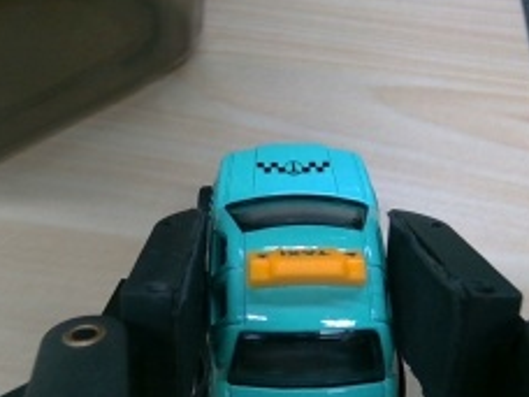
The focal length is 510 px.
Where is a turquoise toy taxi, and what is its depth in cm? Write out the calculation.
Location: (305, 361)
Opposite edges: (209, 294), (386, 294)
Size in pixels = 386 − 209 = 177 px
Real size ≈ 3.0 cm
Distance = focal length × real size ÷ size in pixels = 510 × 3.0 ÷ 177 = 8.6 cm
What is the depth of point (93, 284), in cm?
13.2
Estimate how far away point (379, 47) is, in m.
0.179
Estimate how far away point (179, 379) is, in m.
0.073
